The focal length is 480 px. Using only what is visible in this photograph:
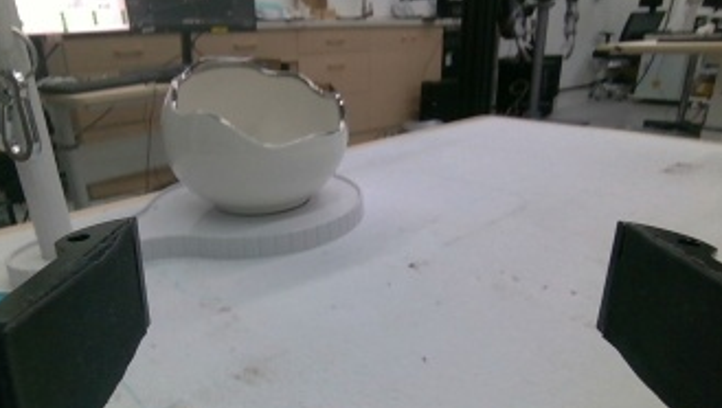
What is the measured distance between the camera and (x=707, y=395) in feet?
0.243

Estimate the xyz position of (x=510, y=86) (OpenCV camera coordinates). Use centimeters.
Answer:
(115.3, -91.3, 381.8)

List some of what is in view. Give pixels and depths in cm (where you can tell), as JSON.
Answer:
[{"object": "metal ring", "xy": [16, 91]}, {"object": "bowl", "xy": [253, 145], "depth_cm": 29.3}]

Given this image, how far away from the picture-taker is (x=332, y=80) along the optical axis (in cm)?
309.0

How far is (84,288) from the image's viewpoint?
0.218ft

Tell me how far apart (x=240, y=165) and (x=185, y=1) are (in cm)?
173.6

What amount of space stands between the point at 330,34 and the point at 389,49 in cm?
54.4

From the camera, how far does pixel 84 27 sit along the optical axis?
4.923 ft

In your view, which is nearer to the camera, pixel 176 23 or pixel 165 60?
pixel 176 23

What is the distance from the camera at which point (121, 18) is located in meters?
1.594

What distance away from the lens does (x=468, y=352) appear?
0.712 feet

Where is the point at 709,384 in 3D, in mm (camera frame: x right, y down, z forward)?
(52, 27, 74)

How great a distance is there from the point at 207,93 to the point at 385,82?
3164mm

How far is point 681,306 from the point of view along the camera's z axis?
0.258ft

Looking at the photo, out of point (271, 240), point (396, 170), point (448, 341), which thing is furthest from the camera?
point (396, 170)

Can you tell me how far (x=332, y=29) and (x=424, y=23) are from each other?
2.896ft

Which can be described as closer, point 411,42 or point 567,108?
point 411,42

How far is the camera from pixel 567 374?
20.4 centimetres
